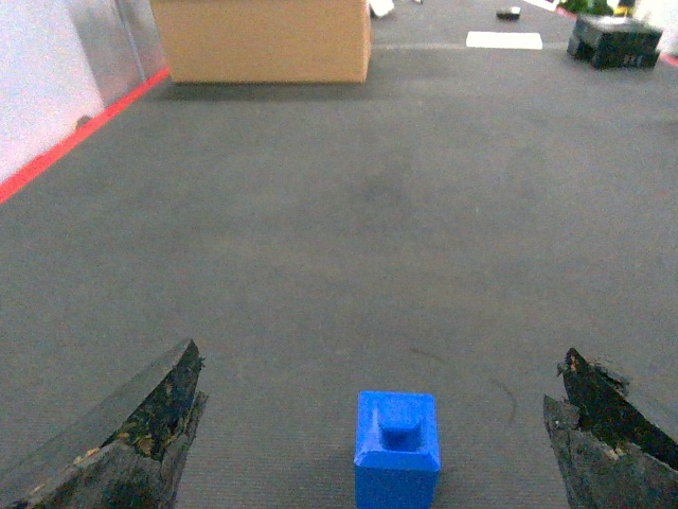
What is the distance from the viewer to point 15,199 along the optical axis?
0.601 metres

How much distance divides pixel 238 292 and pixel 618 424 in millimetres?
391

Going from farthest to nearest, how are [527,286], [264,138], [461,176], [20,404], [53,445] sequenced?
[264,138] → [461,176] → [527,286] → [20,404] → [53,445]

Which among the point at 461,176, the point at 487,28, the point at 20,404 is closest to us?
the point at 20,404

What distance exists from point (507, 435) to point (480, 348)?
8.1 cm

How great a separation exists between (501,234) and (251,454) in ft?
1.188

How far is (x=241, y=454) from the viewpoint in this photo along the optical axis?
30.2cm

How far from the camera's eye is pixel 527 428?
1.018 ft

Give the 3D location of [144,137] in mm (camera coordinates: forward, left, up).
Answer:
(771, 369, 232)

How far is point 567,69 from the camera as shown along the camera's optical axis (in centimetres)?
104.5

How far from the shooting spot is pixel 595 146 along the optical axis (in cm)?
69.4

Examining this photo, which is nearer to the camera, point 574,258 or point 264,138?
point 574,258

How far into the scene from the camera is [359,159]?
672mm

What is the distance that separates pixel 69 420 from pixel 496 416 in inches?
12.74

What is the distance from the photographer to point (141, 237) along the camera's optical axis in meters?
0.521

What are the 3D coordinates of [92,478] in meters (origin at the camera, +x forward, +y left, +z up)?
(0.063, 0.038, -0.032)

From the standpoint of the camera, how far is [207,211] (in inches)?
22.22

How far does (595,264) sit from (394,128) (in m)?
0.436

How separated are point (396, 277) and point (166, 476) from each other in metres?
0.377

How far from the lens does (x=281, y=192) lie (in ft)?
1.960

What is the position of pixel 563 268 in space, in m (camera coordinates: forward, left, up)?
(0.453, -0.227, -0.004)

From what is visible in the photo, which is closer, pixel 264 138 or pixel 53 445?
pixel 53 445

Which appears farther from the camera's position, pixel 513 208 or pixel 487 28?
pixel 487 28
